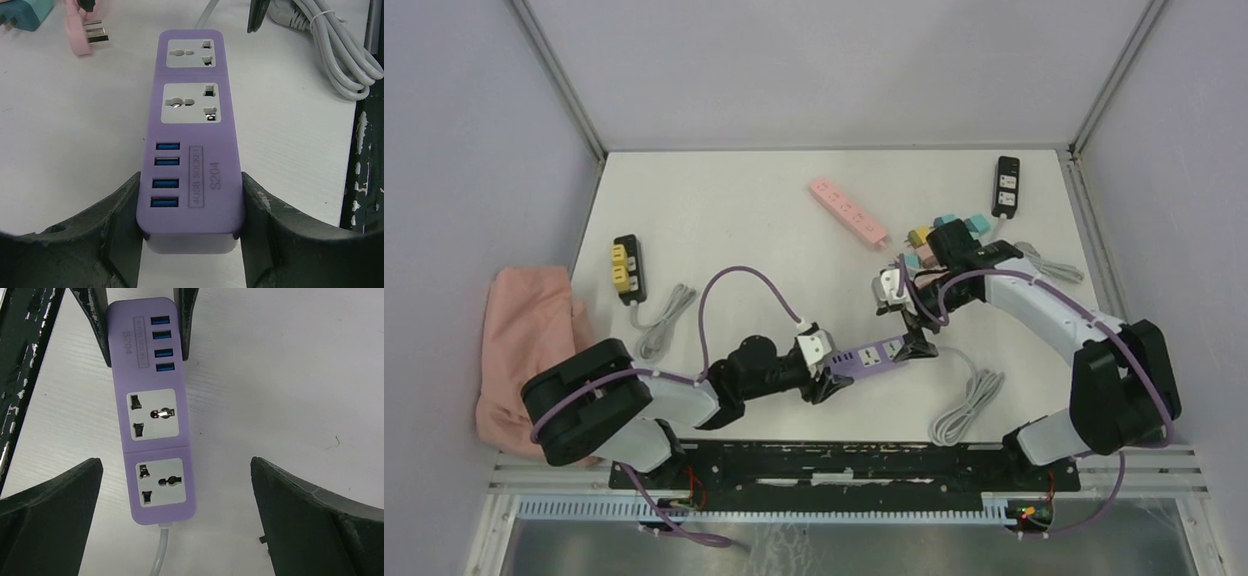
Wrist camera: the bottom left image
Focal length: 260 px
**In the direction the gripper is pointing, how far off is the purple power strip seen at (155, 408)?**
4.5 centimetres

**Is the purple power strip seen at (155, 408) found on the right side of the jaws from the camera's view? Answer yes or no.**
No

